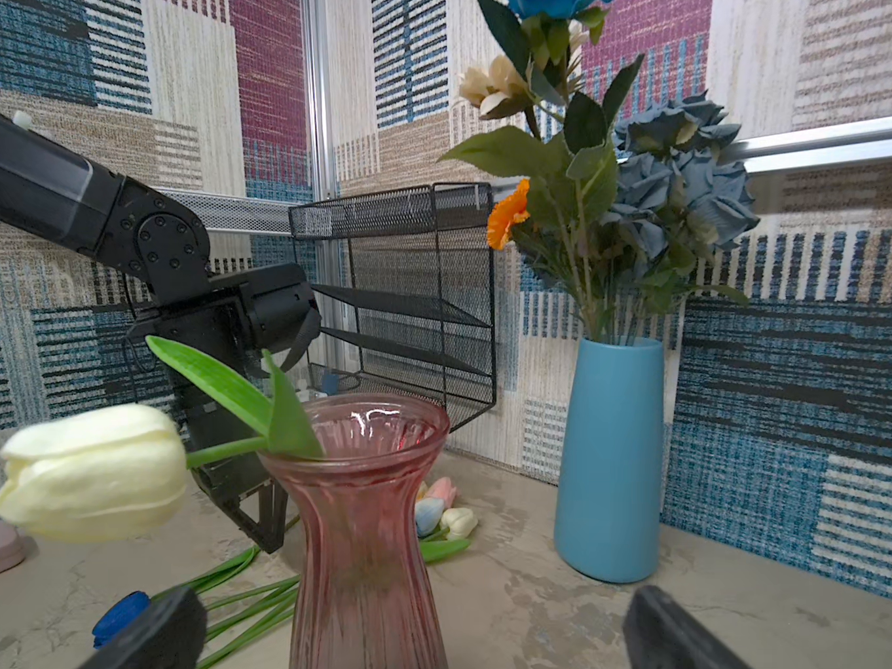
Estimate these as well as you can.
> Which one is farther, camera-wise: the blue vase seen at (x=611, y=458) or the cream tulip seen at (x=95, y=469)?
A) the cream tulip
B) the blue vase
B
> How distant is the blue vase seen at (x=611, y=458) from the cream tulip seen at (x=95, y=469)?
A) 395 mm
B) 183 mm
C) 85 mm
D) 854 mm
A
